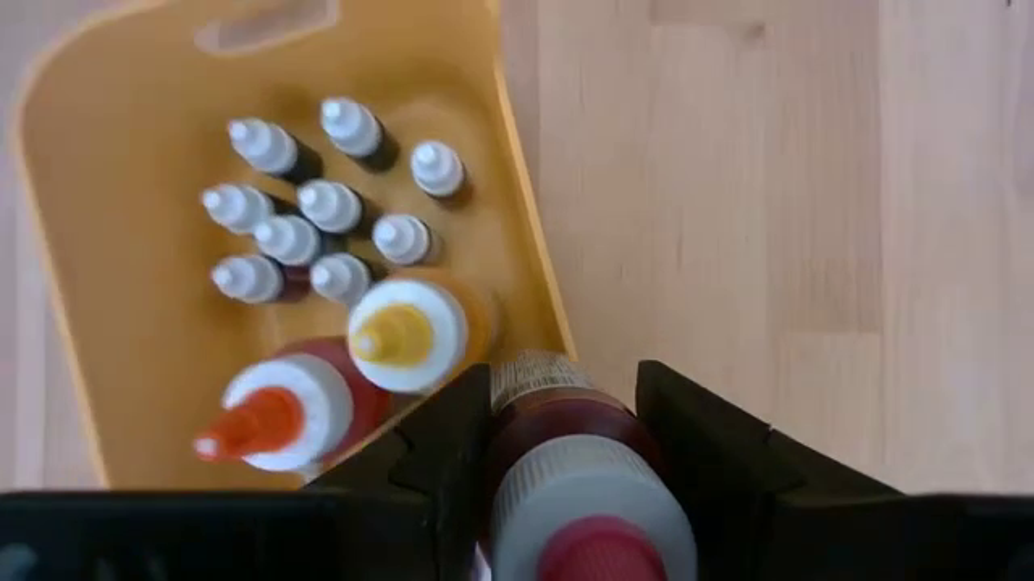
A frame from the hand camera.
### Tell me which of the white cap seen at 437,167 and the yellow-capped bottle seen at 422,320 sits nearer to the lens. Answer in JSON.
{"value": "yellow-capped bottle"}

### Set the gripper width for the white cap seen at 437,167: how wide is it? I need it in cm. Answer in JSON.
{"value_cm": 1.9}

